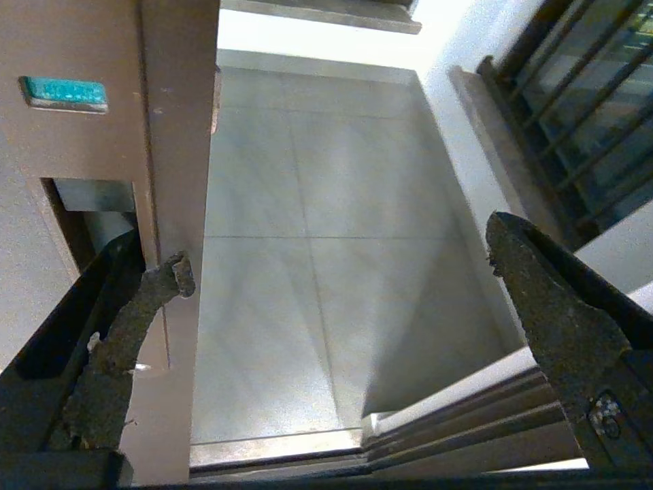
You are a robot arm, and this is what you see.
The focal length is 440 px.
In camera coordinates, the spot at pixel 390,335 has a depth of 1.35 m.
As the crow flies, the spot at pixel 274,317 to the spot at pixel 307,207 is 0.40 m.
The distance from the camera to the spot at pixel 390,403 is 1.26 m.
